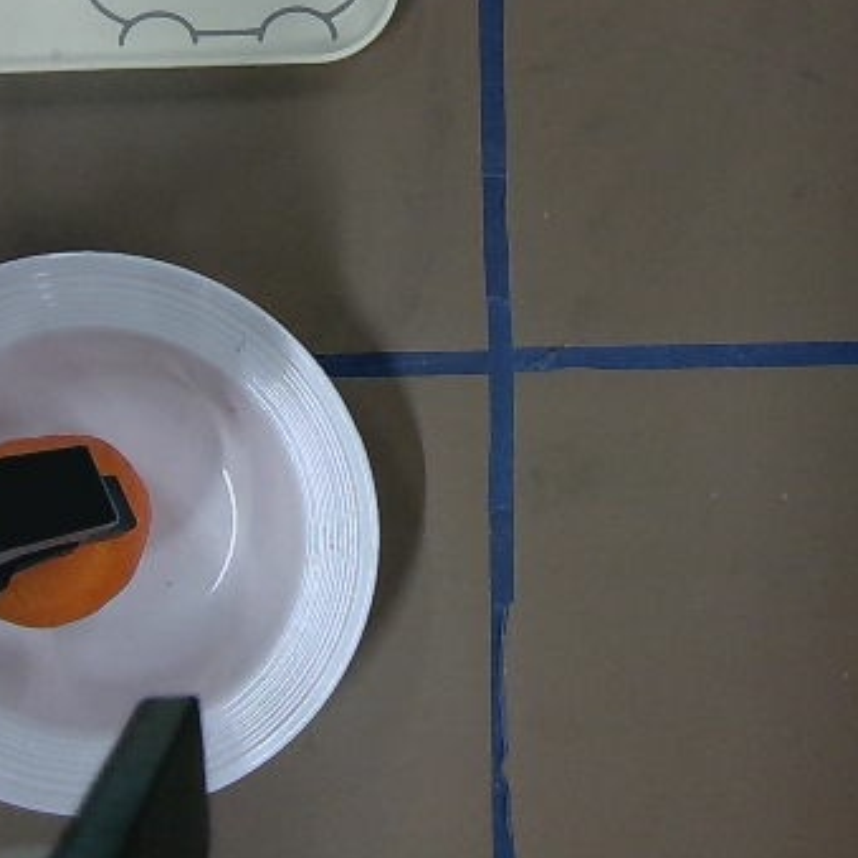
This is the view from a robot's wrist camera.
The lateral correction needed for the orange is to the left.
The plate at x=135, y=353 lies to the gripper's left.
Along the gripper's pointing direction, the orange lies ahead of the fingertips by 10.0 inches.
